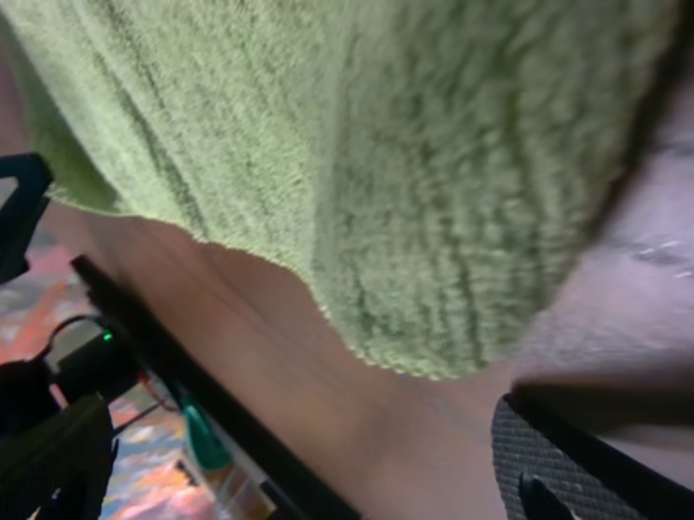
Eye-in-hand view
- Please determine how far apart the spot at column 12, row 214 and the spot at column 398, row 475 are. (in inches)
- 8.2 in
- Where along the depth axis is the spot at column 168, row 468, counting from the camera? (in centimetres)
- 143.7 cm
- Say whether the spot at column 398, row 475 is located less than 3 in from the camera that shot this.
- no
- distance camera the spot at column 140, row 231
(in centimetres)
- 26.0 cm
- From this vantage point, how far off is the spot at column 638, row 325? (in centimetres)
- 6.8 cm
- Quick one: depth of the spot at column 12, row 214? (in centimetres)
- 21.0 cm
